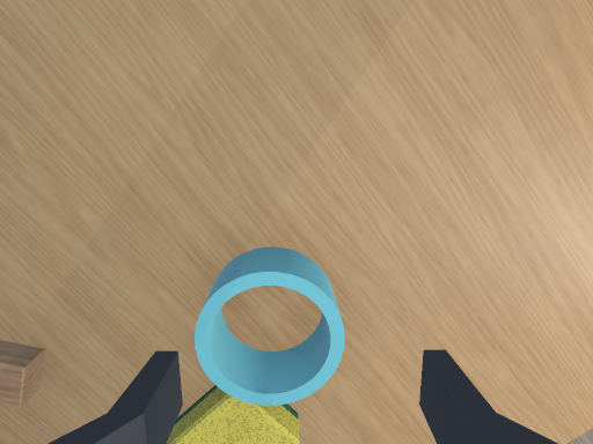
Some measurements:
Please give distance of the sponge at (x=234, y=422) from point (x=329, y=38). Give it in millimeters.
Roughly 270 millimeters
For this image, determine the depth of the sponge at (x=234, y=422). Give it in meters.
Roughly 0.271 meters
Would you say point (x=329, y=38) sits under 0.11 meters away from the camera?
No
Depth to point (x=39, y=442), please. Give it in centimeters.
Roughly 30.6 centimeters
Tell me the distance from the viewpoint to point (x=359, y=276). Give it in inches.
Roughly 11.0 inches
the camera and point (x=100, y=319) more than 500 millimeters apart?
No
